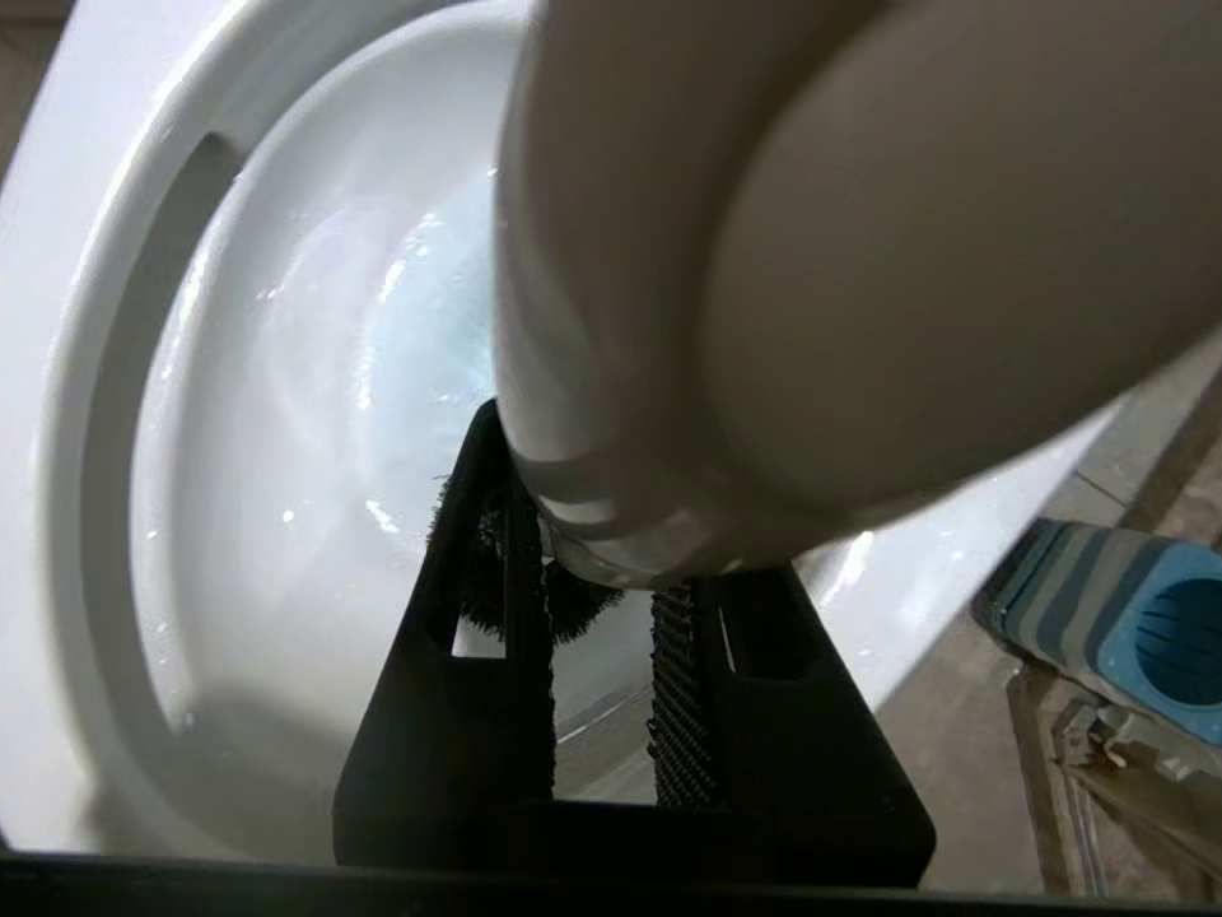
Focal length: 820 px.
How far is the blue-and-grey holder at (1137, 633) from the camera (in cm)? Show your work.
Physical span ~ 10.8 cm
Opposite edges: (1103, 693), (1189, 542)
Span in pixels = sqrt((1189 - 1103)**2 + (693 - 542)**2) = 174 px
Depth = focal length * physical span / span in pixels = 820 * 10.8 / 174 = 50.9 cm
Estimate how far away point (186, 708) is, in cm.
36.0
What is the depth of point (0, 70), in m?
0.638
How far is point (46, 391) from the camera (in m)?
0.290
